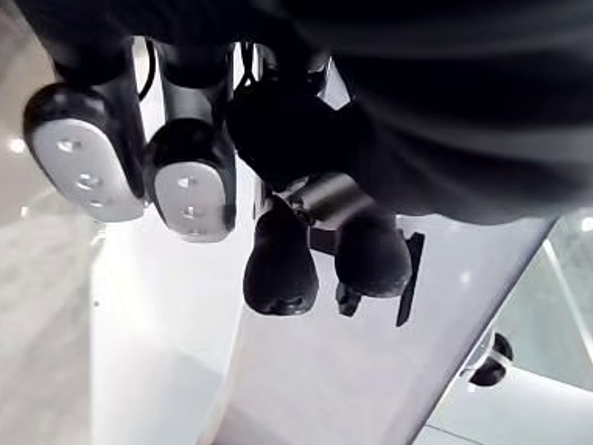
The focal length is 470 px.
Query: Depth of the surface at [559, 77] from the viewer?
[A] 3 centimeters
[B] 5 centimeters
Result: [B] 5 centimeters
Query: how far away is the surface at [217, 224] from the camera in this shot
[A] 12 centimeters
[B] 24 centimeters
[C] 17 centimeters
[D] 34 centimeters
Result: [A] 12 centimeters
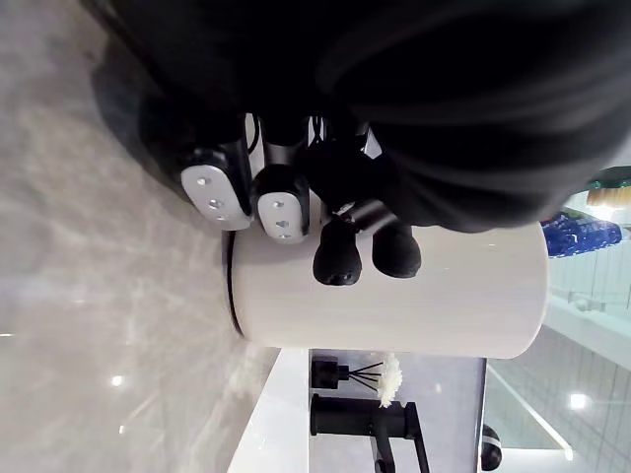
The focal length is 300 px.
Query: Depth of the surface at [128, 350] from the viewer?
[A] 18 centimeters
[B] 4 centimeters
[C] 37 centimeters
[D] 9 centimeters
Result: [D] 9 centimeters
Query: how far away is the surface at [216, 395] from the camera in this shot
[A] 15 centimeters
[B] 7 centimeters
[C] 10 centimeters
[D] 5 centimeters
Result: [A] 15 centimeters
